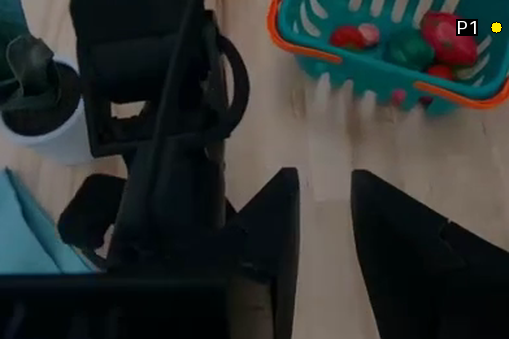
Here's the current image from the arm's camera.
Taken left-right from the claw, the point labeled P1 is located 8 inches to the right.
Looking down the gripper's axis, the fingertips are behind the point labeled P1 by 13 inches.
